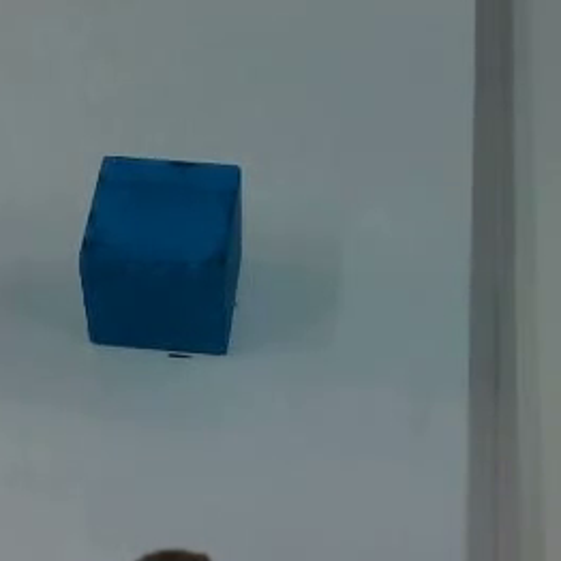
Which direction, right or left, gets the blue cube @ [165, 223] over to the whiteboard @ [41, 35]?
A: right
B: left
B
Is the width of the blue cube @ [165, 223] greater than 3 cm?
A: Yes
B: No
A
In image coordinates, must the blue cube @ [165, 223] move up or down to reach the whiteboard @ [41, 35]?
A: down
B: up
B
